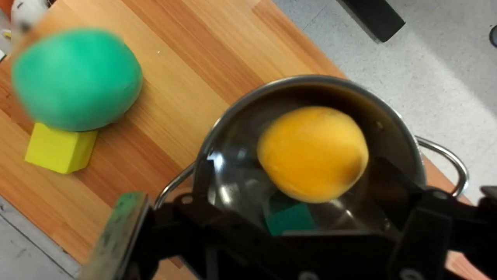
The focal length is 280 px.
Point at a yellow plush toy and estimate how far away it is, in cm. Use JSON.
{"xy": [313, 153], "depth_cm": 16.4}
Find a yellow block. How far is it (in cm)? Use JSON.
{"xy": [58, 150], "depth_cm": 18.8}
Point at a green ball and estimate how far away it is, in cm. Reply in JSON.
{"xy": [78, 80], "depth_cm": 15.7}
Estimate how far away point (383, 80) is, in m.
0.80
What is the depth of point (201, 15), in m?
0.21
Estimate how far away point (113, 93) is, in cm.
16.9
